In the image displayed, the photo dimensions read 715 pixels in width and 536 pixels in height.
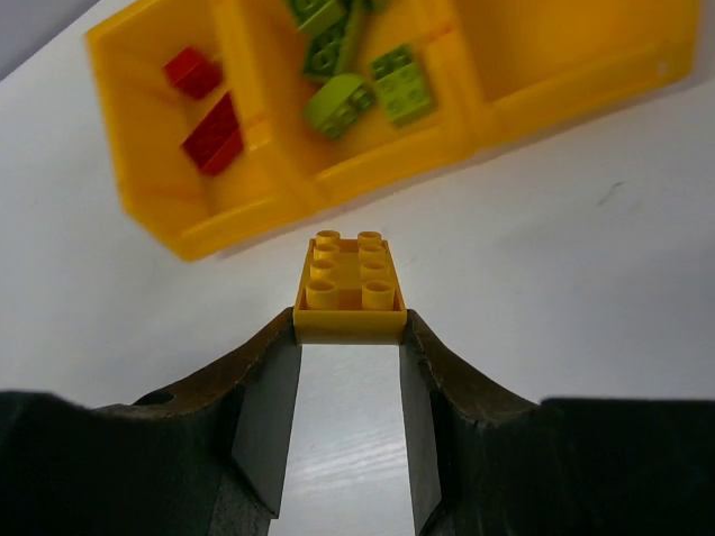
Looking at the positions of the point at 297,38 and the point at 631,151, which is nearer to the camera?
the point at 631,151

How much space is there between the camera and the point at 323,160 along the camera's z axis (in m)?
0.317

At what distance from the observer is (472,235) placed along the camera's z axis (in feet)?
0.989

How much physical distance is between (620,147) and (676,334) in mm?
119

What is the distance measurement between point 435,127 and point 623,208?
128 mm

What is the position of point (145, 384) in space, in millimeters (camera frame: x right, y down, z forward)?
(-192, 106, 404)

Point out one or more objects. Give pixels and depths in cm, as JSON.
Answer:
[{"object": "yellow brick", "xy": [349, 284], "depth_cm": 14.9}]

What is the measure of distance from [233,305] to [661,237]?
1.020 feet

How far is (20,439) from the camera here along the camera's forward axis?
0.113 feet

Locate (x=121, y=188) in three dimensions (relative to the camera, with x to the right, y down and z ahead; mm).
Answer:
(-165, -56, 311)

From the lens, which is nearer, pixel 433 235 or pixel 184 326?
pixel 433 235

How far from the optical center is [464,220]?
0.303 metres

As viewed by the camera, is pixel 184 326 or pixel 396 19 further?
pixel 184 326

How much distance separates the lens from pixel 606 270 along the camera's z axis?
10.75 inches

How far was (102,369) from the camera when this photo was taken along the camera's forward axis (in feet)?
1.383

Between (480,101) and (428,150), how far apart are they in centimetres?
4.2

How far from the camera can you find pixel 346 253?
0.169m

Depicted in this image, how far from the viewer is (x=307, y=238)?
1.131 feet
